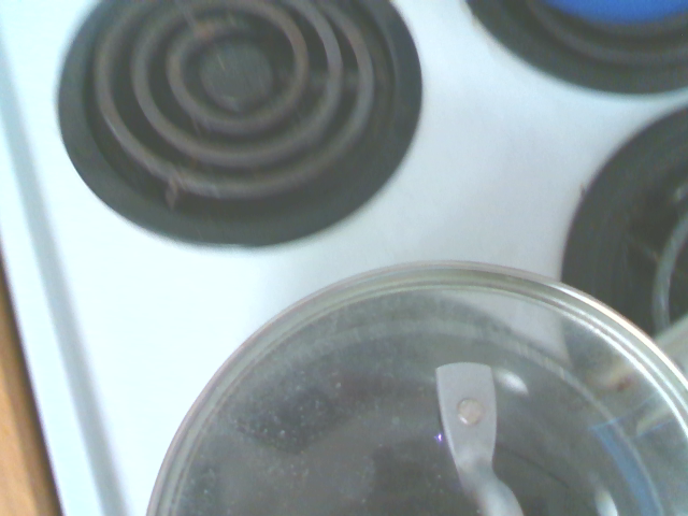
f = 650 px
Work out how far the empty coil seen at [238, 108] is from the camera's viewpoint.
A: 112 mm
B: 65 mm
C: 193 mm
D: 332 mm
D
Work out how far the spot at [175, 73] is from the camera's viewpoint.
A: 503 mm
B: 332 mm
B
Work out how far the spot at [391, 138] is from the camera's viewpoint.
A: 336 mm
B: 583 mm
A
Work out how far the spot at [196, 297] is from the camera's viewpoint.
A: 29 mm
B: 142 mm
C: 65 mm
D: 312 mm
D
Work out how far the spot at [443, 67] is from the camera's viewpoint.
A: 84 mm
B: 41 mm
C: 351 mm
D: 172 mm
C
